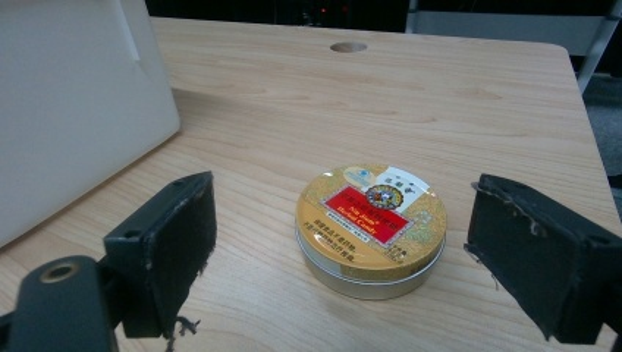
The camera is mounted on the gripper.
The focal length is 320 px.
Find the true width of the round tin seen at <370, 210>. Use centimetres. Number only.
6.5

